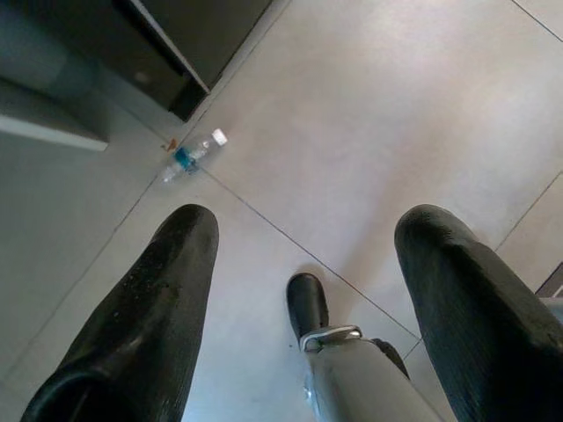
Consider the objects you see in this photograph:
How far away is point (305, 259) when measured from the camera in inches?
25.87

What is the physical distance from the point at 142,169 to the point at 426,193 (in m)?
0.52

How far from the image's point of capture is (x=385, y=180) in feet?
2.13

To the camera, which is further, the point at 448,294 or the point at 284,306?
the point at 284,306

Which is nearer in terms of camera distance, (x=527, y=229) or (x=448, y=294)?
(x=448, y=294)

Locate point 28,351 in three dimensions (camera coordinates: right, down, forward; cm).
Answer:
(-47.3, 26.3, 66.6)

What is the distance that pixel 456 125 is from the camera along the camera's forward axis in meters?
0.65

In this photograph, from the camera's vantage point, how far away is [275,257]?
2.157ft

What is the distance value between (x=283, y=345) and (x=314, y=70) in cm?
50.3

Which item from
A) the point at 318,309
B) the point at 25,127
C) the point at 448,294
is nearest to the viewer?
the point at 448,294

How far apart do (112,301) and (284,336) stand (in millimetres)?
638

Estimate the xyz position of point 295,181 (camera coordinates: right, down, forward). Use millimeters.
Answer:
(20, -51, 651)

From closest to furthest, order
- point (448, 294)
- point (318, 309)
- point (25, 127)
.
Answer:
point (448, 294) → point (25, 127) → point (318, 309)

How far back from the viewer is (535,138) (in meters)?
0.65

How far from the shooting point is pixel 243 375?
662 millimetres

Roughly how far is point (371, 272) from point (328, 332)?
0.28m

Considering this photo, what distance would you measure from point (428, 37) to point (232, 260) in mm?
539

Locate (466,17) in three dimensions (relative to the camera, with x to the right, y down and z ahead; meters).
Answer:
(0.332, -0.350, 0.652)

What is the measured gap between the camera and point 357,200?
2.137ft

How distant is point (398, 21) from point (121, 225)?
62.3 cm

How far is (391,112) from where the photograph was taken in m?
0.65

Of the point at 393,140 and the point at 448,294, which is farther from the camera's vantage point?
the point at 393,140

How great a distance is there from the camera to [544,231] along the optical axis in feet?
2.15
